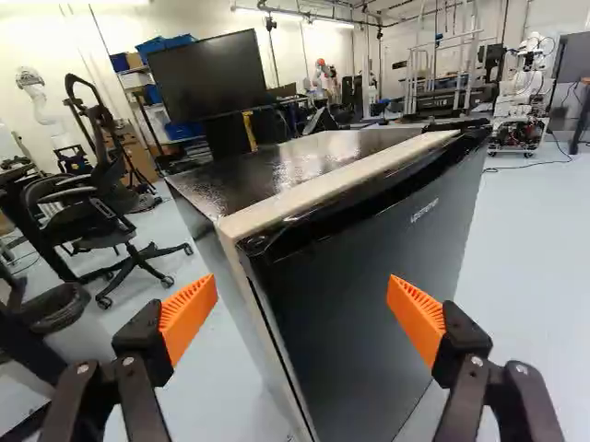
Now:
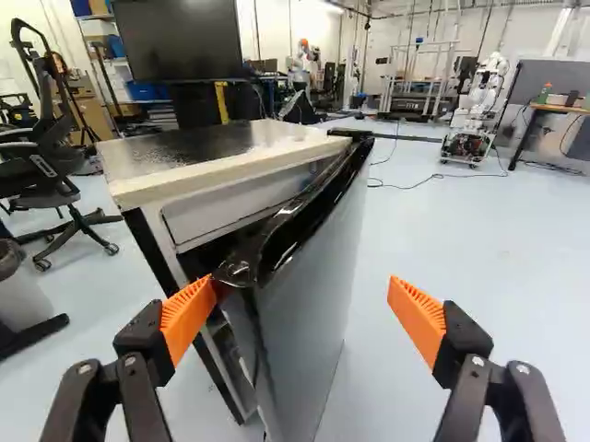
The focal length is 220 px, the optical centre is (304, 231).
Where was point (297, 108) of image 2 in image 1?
[320, 124]
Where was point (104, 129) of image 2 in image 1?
[149, 169]
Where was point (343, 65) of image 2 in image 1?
[359, 77]
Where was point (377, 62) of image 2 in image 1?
[393, 67]
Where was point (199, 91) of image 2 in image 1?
[229, 123]
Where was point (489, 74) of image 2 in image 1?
[532, 55]
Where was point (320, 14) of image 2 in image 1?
[331, 33]
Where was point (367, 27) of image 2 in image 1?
[379, 36]
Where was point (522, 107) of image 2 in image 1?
[572, 84]
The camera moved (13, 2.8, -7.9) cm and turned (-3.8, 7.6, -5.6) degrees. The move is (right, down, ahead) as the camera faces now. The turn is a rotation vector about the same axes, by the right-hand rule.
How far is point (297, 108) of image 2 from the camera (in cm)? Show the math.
Match in image 1: (320, 124)
Lens distortion: small
Without the rotation = (320, 124) rotated by (3.8, -7.6, 5.6) degrees = (302, 107)
Shift in x = 302 − 297 = 5 px, too small to triangulate
Estimated depth ≈ 505.2 cm
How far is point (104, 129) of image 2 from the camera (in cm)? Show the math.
Match in image 1: (149, 169)
Lens distortion: small
Without the rotation = (149, 169) rotated by (3.8, -7.6, 5.6) degrees = (105, 126)
Shift in y = 126 − 129 = -3 px, too small to triangulate
Estimated depth ≈ 370.3 cm
